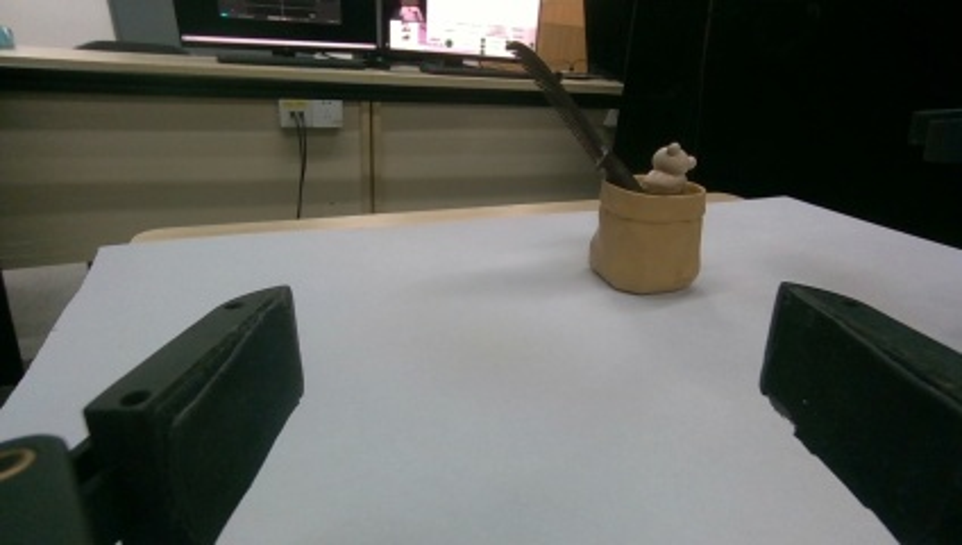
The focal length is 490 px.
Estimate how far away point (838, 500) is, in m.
0.21
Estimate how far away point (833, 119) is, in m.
1.09
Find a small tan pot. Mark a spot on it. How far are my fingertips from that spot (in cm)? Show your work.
Where the fingertips would meet: at (523, 305), depth ≈ 11.4 cm
Small tan pot: at (645, 244), depth ≈ 36.3 cm
Ahead = object depth - fingertip depth = 36.3 - 11.4 = 24.9 cm
Right of the fingertips ≈ 11.1 cm
Down from the fingertips ≈ -2.9 cm
Total distance = sqrt(ahead^2 + right^2 + down^2) = sqrt(24.9^2 + 11.1^2 + (-2.9)^2) = 27.4 cm
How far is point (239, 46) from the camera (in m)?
1.60
